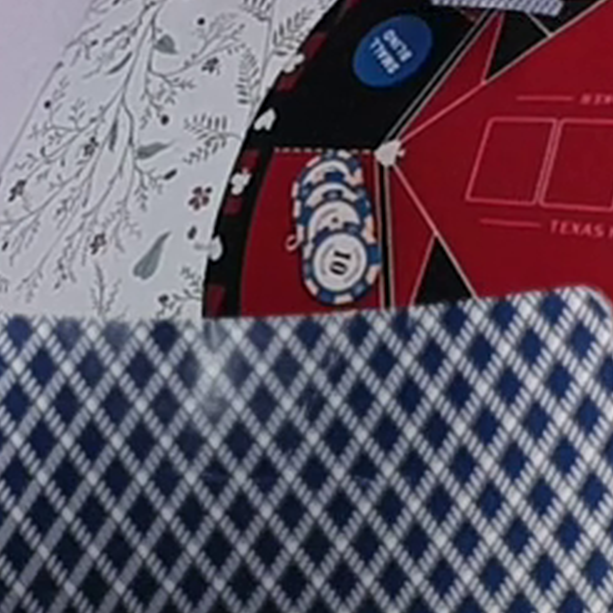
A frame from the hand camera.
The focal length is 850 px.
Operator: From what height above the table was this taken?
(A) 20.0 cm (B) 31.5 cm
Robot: B
